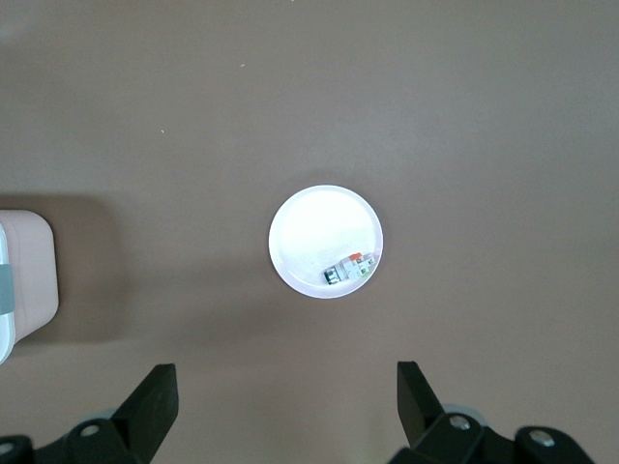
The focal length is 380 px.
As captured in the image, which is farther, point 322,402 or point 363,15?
point 322,402

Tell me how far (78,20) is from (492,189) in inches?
28.39

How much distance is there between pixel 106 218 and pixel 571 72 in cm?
79.4

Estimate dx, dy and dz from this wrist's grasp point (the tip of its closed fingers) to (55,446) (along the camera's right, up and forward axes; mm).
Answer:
(-61, 0, -60)

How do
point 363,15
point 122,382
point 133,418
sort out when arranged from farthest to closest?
point 122,382, point 363,15, point 133,418

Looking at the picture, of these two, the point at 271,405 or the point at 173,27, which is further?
the point at 271,405

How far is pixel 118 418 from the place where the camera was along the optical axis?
0.378 ft

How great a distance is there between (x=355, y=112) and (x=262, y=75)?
0.16m

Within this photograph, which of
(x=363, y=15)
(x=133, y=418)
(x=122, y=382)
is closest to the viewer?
(x=133, y=418)

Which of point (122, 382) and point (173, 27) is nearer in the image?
point (173, 27)

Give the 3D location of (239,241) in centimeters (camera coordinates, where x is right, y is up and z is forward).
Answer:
(-12.1, -1.3, 62.5)

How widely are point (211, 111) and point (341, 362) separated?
0.47 metres

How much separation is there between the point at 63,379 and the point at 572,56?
3.309 feet

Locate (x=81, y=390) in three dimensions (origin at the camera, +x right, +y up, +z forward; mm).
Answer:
(-404, -275, 651)

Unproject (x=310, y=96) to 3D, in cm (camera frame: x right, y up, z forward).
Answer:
(-0.1, 22.1, 60.0)

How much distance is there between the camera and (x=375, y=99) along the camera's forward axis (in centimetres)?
60.0

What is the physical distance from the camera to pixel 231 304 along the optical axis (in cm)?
63.5

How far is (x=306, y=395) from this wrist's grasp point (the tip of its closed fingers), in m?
0.54

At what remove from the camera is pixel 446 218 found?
61.9cm

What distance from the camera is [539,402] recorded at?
0.65 metres

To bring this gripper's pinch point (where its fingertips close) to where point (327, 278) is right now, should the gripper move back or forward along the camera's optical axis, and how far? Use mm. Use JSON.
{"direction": "forward", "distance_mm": 442}

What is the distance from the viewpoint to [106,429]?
10.6cm

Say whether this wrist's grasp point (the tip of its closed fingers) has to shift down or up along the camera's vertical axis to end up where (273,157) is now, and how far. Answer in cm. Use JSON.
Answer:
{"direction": "up", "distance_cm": 18.4}

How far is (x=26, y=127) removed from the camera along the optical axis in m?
0.61

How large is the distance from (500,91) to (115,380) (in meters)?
0.81

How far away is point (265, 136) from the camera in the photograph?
60.7 cm

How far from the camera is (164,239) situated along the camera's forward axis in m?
0.62
